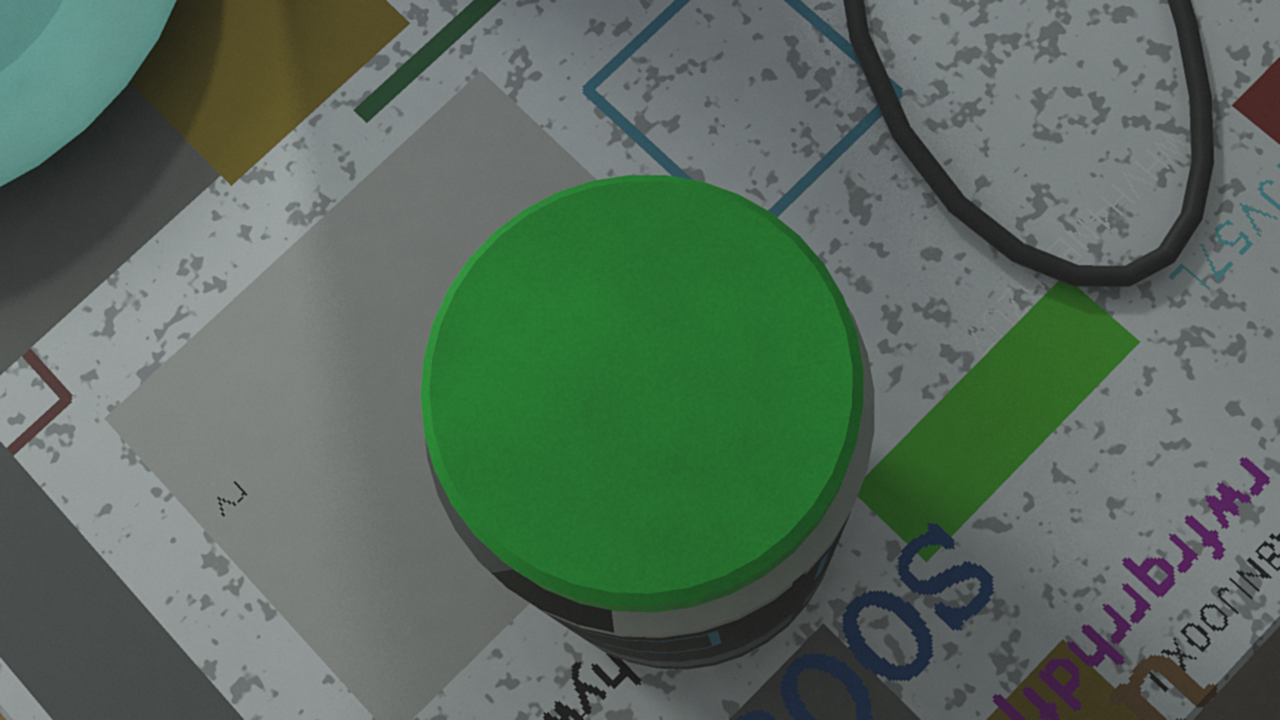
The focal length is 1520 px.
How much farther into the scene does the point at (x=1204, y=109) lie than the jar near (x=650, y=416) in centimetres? 15.5
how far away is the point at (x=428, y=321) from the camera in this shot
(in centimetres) 42.0
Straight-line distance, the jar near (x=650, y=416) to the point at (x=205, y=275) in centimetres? 21.3
